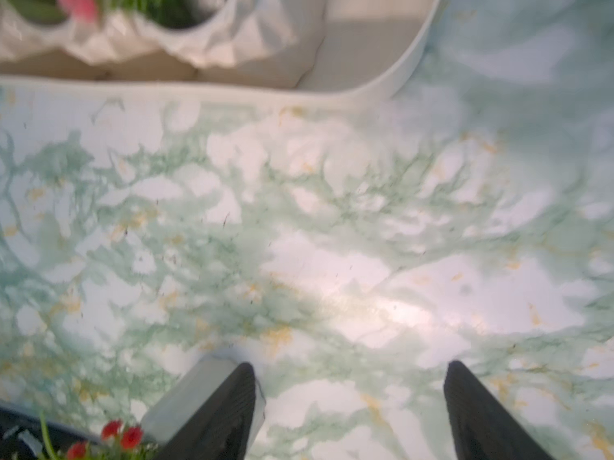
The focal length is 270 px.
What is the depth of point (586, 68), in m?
0.168
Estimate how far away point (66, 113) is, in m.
0.262
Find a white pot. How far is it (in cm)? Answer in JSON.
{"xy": [255, 43], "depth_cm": 13.9}
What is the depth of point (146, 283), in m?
0.278
